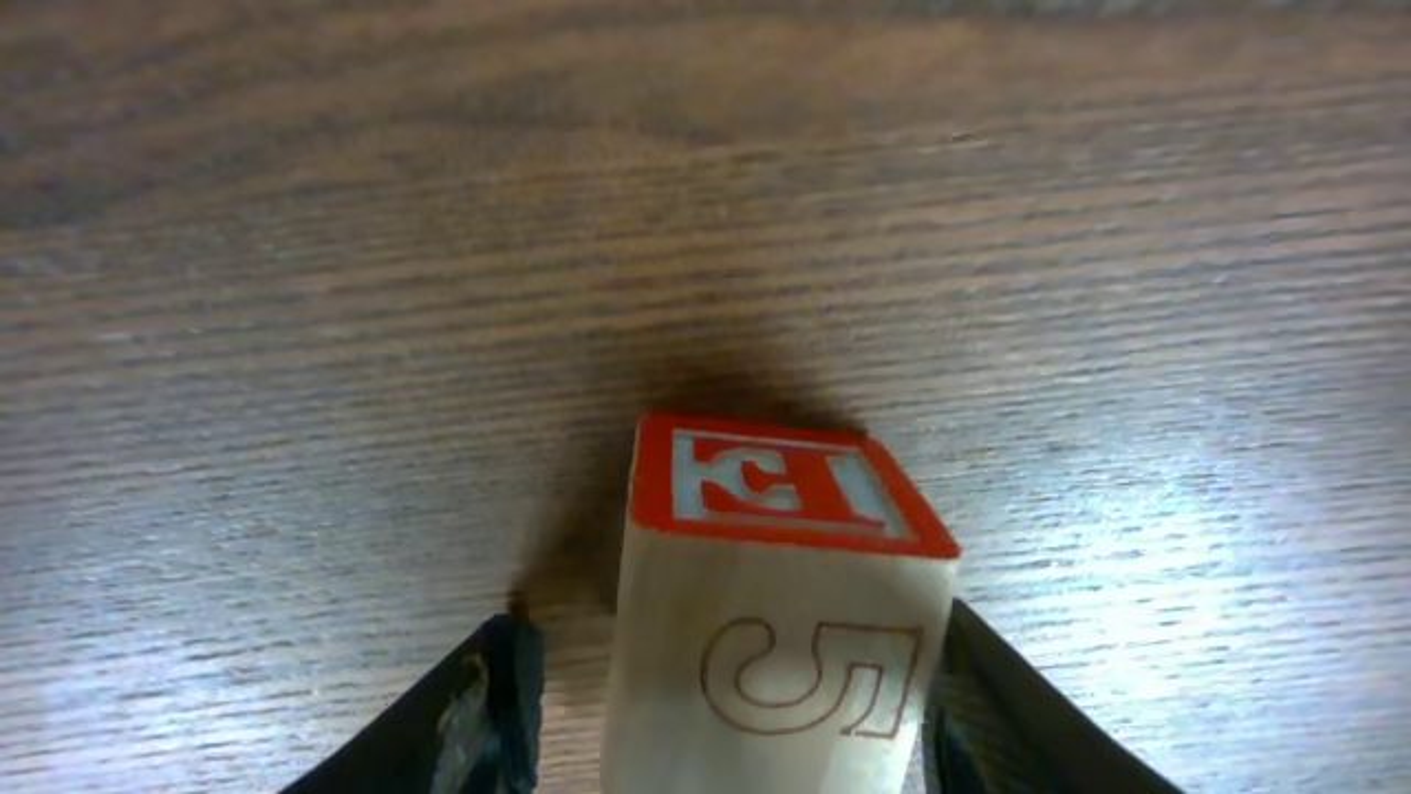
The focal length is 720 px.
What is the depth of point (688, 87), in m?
0.079
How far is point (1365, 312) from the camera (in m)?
0.090
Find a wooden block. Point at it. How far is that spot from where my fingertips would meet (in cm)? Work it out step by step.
Where the fingertips would meet: at (700, 651), depth ≈ 9.5 cm
Wooden block: at (790, 552), depth ≈ 6.5 cm
Forward = object depth - fingertip depth = 6.5 - 9.5 = -3.0 cm
Right of the fingertips ≈ 0.9 cm
Down from the fingertips ≈ -2.0 cm
Total distance = √(forward² + right² + down²) = √((-3.0)² + 0.9² + (-2.0)²) = 3.7 cm
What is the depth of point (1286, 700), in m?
0.107
